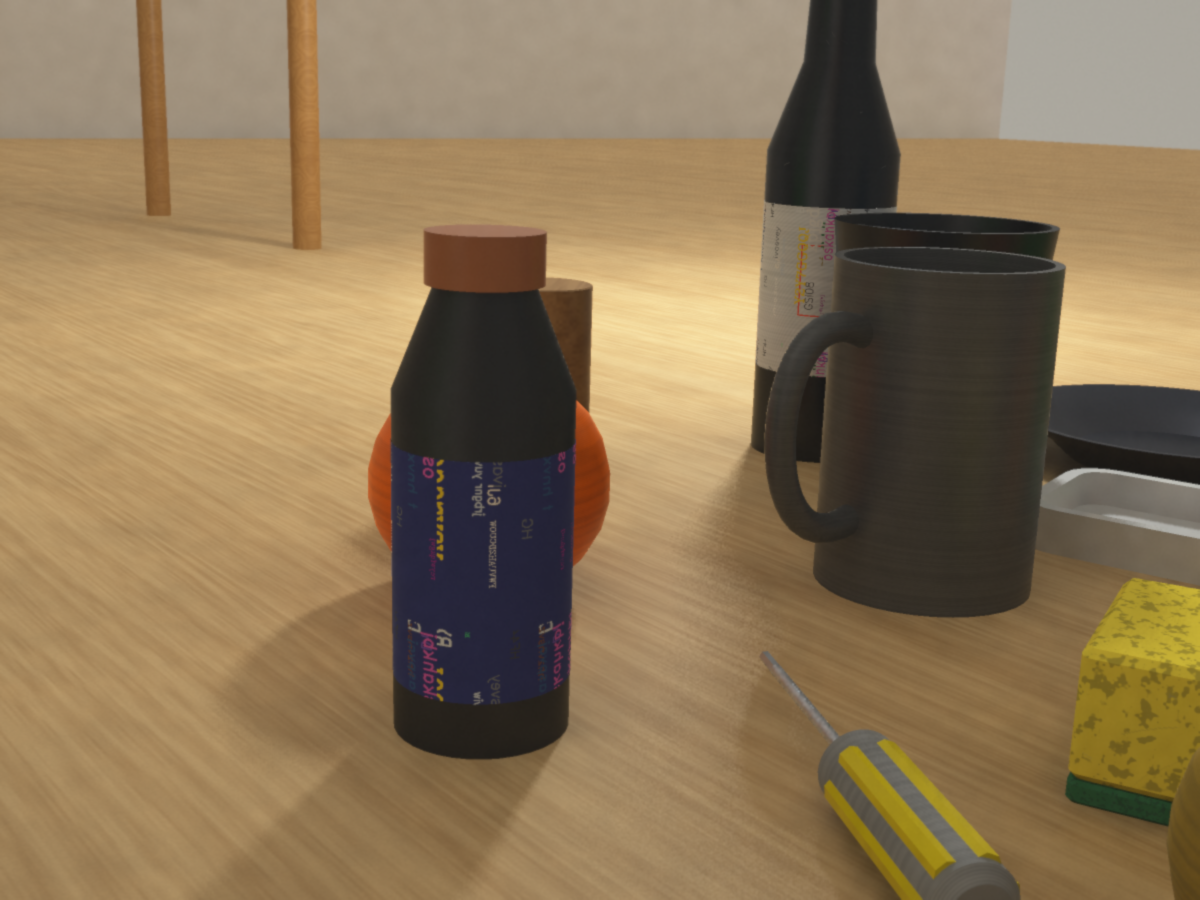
Seen from the camera, the bottle near (482,503) lies at a depth of 34.0 centimeters.
Measured from the camera, the screwdriver near (901,815) is 29.5 centimeters away.
Looking through the camera, the mug near (924,427) is about 44.9 centimeters away.
The camera sees point (810,159) at a depth of 62.0 centimeters.
